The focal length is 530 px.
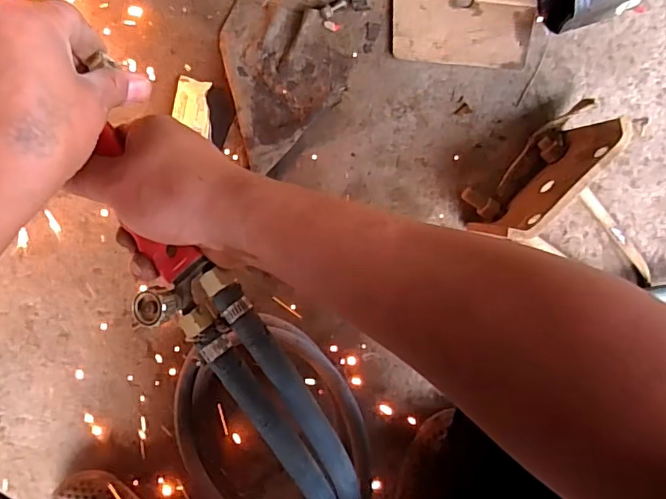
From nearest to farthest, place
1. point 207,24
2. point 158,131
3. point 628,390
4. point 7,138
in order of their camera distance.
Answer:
1. point 628,390
2. point 7,138
3. point 158,131
4. point 207,24

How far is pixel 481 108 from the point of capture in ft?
1.993

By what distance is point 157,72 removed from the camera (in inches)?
22.97

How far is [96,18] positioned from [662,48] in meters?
0.644

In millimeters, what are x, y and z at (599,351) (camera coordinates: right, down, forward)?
(98, 37, 206)

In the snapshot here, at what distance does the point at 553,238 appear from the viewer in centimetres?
62.3

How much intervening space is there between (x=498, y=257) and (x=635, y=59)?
1.692ft

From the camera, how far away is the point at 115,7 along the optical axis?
0.565m

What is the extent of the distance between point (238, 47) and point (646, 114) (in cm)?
46.9

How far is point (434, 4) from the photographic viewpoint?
59.0 centimetres

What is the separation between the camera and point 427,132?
0.608 meters

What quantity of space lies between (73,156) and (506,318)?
217 millimetres

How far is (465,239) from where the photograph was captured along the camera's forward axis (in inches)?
9.56

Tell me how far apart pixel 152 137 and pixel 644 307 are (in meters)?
0.250

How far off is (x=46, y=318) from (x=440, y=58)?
1.790ft

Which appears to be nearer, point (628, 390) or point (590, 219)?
point (628, 390)

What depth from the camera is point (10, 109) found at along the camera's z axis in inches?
8.96

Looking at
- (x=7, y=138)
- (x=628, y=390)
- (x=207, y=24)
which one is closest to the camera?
(x=628, y=390)

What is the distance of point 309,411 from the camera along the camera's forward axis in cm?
33.2

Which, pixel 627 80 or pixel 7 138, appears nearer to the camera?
pixel 7 138

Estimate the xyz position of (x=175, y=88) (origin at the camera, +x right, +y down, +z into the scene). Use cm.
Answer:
(-18.4, -18.8, 59.0)

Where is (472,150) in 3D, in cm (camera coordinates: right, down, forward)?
(15.9, -11.6, 61.2)
